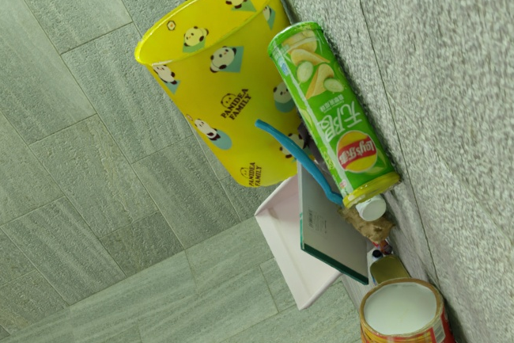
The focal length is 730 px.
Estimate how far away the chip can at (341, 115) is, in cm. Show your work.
Opposite edges: (287, 28), (374, 197)
True size across the view ≈ 22.1 cm
Apparent size = √((374 - 287)² + (197 - 28)²) = 190 px
Depth = focal length · true size / apparent size = 730 · 22.1 / 190 = 84.9 cm
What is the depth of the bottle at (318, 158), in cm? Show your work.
Opposite edges: (298, 129), (387, 211)
True size across the view ≈ 16.4 cm
Apparent size = √((387 - 298)² + (211 - 129)²) = 121 px
Depth = focal length · true size / apparent size = 730 · 16.4 / 121 = 98.9 cm
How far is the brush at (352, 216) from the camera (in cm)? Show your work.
Opposite edges: (255, 125), (388, 234)
True size across the view ≈ 24.0 cm
Apparent size = √((388 - 255)² + (234 - 125)²) = 172 px
Depth = focal length · true size / apparent size = 730 · 24.0 / 172 = 101.9 cm
